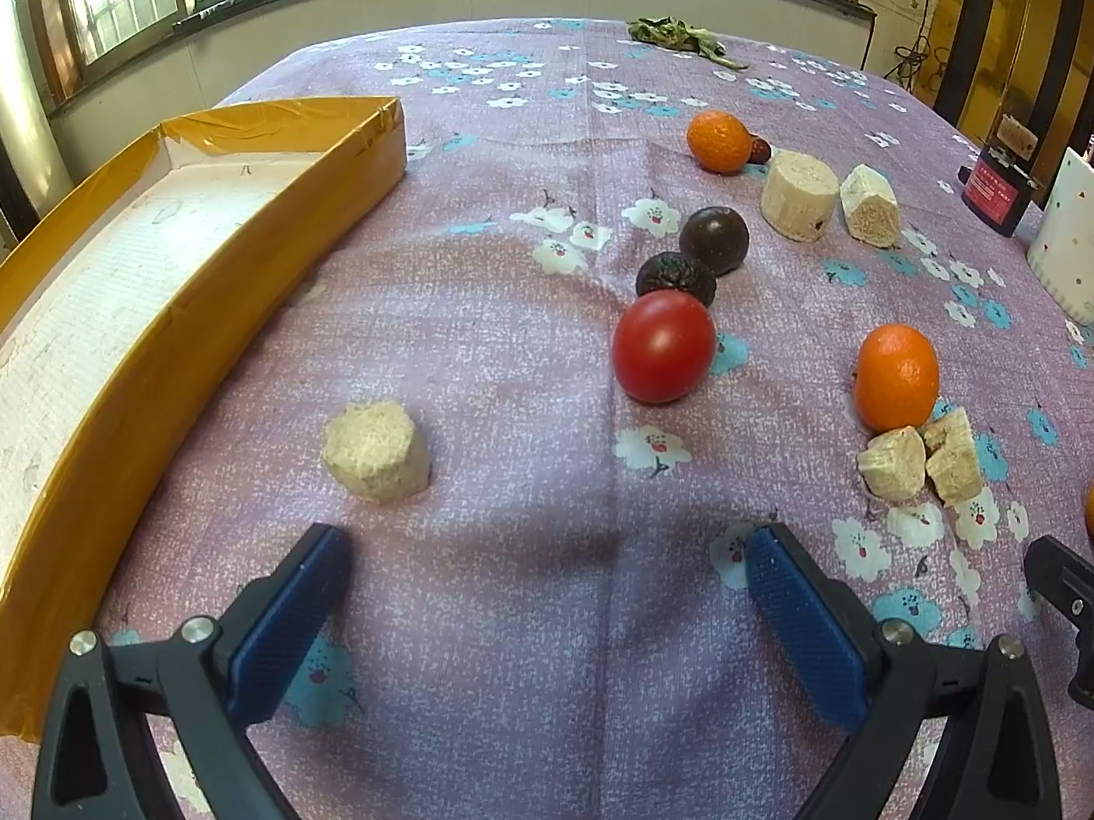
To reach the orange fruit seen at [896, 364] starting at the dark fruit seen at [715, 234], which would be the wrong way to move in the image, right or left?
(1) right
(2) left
2
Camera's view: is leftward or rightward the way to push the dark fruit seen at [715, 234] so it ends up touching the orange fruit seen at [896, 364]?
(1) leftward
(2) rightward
2
